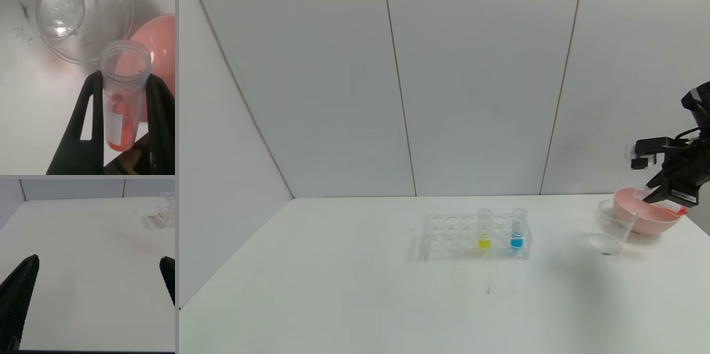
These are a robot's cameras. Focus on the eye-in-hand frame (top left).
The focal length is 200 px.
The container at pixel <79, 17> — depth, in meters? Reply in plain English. From the lens, the container at pixel <79, 17> is about 0.252 meters away.
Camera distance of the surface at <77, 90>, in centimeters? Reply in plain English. The surface at <77, 90> sits 29.4 centimeters from the camera.
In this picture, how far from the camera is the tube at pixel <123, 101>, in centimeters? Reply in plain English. The z-distance from the camera to the tube at pixel <123, 101> is 12.6 centimeters.
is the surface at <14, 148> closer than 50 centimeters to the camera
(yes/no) Yes
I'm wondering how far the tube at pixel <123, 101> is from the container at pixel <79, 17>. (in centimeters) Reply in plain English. The estimated distance from the tube at pixel <123, 101> to the container at pixel <79, 17> is 16.4 centimeters.
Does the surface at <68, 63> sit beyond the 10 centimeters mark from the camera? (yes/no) Yes
